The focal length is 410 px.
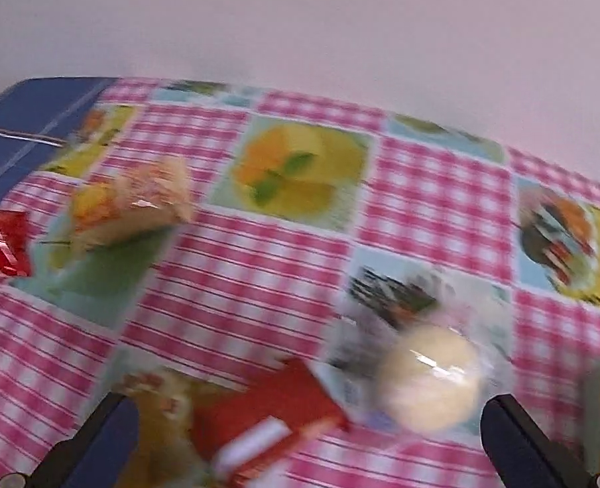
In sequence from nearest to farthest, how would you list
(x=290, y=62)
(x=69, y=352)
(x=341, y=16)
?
(x=69, y=352), (x=341, y=16), (x=290, y=62)

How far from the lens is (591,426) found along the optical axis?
0.607 ft

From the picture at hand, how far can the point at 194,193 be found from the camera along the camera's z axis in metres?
0.325

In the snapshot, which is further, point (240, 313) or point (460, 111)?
point (460, 111)

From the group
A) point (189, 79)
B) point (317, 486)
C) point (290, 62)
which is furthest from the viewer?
point (189, 79)

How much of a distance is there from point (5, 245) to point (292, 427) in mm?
245

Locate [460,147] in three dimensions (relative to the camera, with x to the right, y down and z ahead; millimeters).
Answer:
(149, -92, 354)

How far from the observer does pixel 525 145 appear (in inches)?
14.21

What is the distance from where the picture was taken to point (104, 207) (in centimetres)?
26.5

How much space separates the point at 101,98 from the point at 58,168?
0.409 feet

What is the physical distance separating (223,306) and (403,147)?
212 mm

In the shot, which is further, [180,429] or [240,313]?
[240,313]

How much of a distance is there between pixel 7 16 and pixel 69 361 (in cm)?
56.0

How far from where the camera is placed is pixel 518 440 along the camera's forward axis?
0.079 metres

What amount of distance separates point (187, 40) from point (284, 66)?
11.9 centimetres

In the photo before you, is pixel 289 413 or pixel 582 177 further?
pixel 582 177

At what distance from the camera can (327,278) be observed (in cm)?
27.3

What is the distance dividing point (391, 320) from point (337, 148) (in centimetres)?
16.7

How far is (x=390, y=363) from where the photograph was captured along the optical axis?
199mm

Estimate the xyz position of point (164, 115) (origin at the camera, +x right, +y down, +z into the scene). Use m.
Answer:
(-0.140, -0.135, 0.392)

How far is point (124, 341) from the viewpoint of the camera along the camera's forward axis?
0.776 feet

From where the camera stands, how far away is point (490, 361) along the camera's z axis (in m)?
0.234

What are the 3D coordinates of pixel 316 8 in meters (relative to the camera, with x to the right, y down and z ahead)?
(0.015, -0.224, 0.341)
